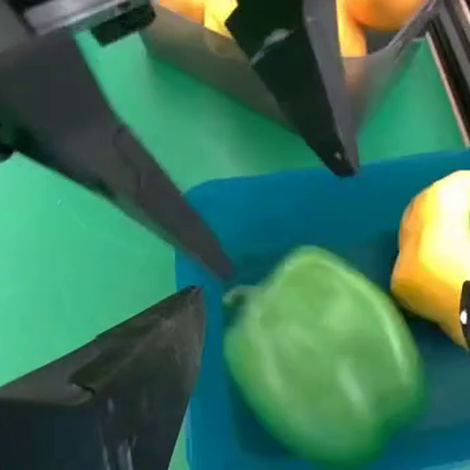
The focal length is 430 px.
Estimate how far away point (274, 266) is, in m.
0.231
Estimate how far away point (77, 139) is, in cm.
9.1
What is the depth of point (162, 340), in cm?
8.0
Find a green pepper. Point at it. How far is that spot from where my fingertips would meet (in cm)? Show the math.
Where the fingertips would meet: at (324, 304), depth ≈ 10.9 cm
Green pepper: at (320, 351), depth ≈ 14.9 cm
Forward = object depth - fingertip depth = 14.9 - 10.9 = 4.0 cm
Right of the fingertips ≈ 0.2 cm
Down from the fingertips ≈ 2.4 cm
Total distance = sqrt(forward^2 + right^2 + down^2) = sqrt(4.0^2 + 0.2^2 + 2.4^2) = 4.7 cm
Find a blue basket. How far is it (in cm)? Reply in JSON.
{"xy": [274, 213], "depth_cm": 21.3}
